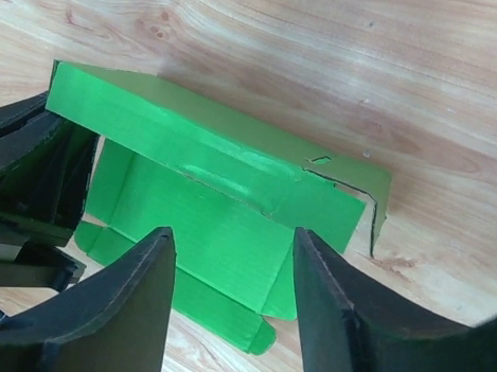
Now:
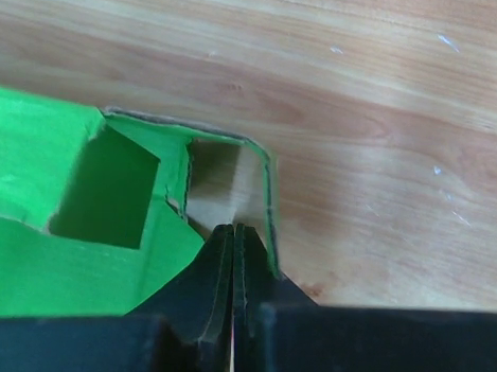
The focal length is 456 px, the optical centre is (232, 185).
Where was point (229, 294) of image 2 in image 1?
on the gripper
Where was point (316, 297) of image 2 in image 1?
[410, 268]
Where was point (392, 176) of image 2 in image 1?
[476, 199]
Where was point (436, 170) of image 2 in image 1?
out of view
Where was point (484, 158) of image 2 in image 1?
out of view
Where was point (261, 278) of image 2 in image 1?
on the gripper
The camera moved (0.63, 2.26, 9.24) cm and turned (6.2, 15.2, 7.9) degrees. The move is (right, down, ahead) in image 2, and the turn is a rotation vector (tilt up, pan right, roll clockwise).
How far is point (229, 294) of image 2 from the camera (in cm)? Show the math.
Match in image 1: it moves with the camera, so can't triangulate
Depth ≈ 9.0 cm
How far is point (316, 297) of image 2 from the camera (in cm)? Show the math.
Match in image 1: (410, 268)
Lens distortion: small
Corrected for the turn = (410, 268) rotated by (-6.2, -15.2, -7.9) degrees = (296, 297)
Shift in x = 296 - 316 = -20 px
Pixels from centre = 296 - 232 = 64 px
Depth = (focal length × move right - pixels from centre × move ahead) / shift = (456 × 0.63 - 64 × 9.24) / (-20) = (287.28 - 591.36) / (-20) = -304.08 / (-20) = 15.2 cm
